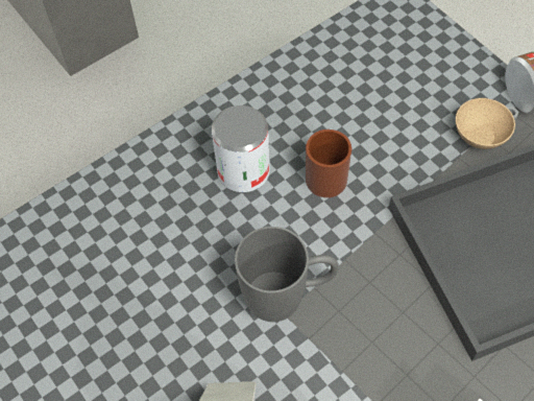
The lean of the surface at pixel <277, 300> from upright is 2°.
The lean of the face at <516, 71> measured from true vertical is 0°.
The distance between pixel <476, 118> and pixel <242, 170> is 35.9 cm.
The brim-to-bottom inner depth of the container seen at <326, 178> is 7.5 cm.
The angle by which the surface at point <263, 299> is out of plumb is 2°.
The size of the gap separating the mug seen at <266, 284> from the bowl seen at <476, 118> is 27.9 cm.
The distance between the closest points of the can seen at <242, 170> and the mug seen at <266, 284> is 11.6 cm.
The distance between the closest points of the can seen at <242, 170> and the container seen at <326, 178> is 5.1 cm.
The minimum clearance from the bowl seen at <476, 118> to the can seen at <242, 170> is 26.8 cm.
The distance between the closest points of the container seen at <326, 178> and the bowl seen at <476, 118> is 16.4 cm.
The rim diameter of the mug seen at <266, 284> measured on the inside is 8.2 cm.
